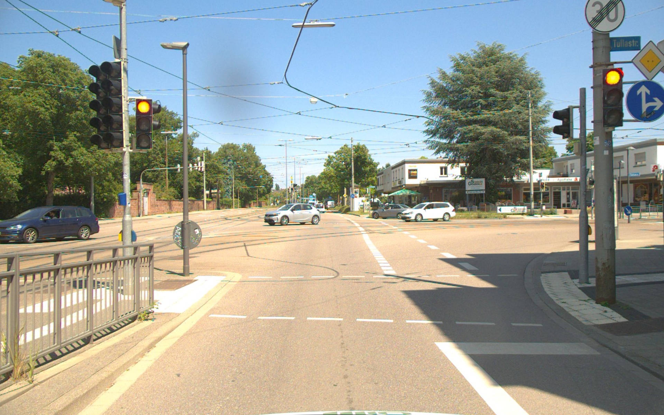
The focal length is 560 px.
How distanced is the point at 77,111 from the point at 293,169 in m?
24.3

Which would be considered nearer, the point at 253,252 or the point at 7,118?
the point at 253,252

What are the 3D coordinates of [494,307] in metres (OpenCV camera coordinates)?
(2.36, 1.49, 8.41)

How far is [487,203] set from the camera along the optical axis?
207ft

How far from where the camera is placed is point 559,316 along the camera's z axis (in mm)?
7830

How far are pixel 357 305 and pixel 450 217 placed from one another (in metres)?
36.7

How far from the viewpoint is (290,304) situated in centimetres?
864

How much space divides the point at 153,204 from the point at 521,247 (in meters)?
60.8

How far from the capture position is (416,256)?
628 inches

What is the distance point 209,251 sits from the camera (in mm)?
17915

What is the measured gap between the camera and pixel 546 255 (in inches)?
618

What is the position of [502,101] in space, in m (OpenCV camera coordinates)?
(18.12, -10.72, 61.26)

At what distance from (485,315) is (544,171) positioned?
7685cm

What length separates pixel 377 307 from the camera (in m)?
8.41

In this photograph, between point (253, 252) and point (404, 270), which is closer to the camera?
point (404, 270)

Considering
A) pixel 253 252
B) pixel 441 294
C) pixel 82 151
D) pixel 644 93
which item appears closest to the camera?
pixel 644 93

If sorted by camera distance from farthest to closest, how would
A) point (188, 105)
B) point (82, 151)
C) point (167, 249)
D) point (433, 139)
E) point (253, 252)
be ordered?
1. point (433, 139)
2. point (82, 151)
3. point (167, 249)
4. point (253, 252)
5. point (188, 105)

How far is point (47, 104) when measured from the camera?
45.5 meters

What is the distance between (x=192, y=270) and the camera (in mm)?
12746

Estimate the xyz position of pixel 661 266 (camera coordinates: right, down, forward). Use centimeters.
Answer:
(693, 127, 1195)

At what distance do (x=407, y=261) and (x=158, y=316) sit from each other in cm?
817

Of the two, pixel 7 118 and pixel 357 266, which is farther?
pixel 7 118

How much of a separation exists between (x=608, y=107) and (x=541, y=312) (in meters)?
3.00
